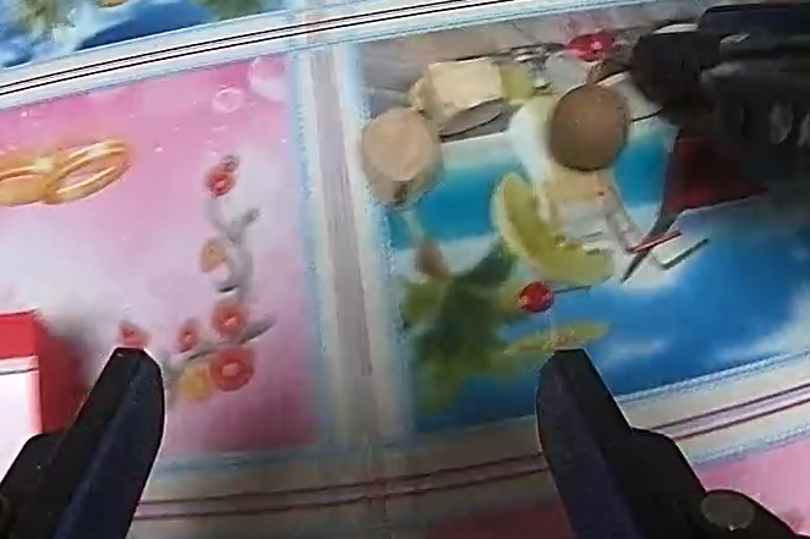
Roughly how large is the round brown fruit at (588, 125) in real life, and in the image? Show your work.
Physical span ~ 2.4 cm
Endpoints: (588, 83), (588, 172)
Span in the image = 172 - 83 = 89 px
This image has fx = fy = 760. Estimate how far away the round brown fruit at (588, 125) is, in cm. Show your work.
Distance from the camera = focal length * physical span / span in the image = 760 * 2.4 / 89 = 20.5 cm
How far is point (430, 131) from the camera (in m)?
0.202
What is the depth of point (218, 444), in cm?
17.3
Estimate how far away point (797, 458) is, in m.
0.149
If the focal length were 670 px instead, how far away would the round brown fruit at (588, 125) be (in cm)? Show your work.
Distance from the camera = focal length * physical span / span in the image = 670 * 2.4 / 89 = 18.1 cm
